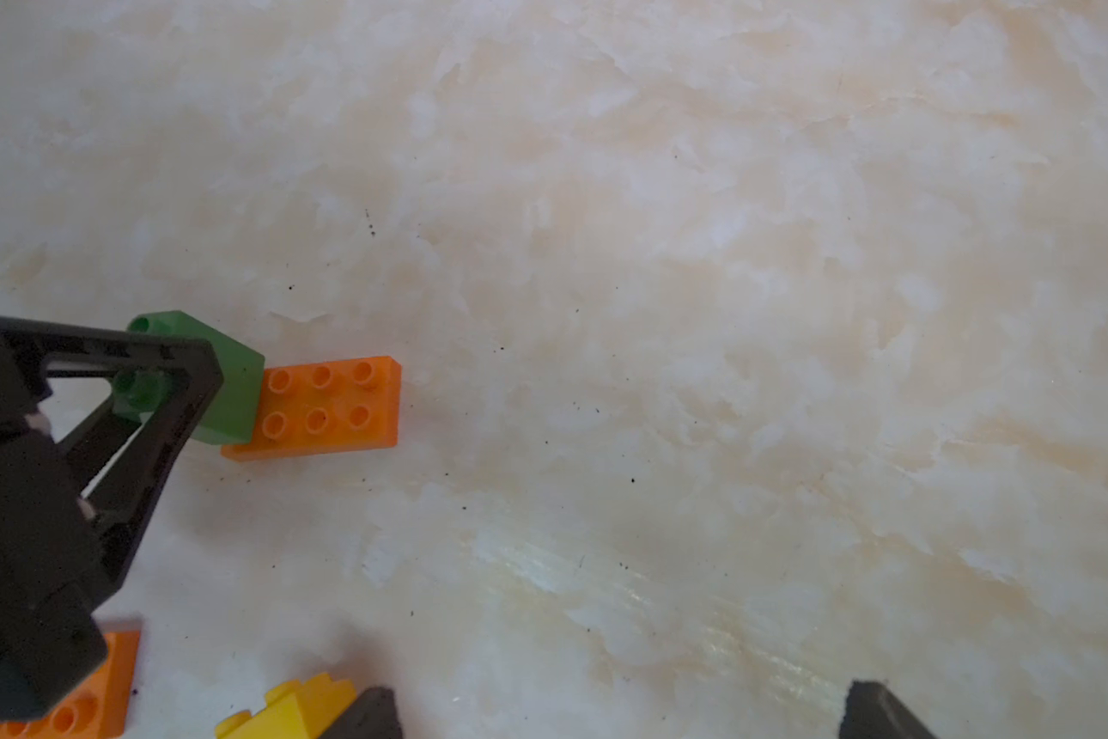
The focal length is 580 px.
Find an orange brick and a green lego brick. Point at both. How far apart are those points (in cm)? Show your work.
Orange brick: pixel (328, 405), depth ≈ 21.5 cm
Green lego brick: pixel (139, 387), depth ≈ 16.8 cm
Difference in the image plane ≈ 3.3 cm
Depth difference = 21.5 − 16.8 = 4.7 cm
Straight-line distance = √(difference in the image plane² + depth difference²) = √(3.3² + 4.7²) = 5.7 cm
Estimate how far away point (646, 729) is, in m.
0.18
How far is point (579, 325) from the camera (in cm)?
23.1
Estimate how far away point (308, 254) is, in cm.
25.3
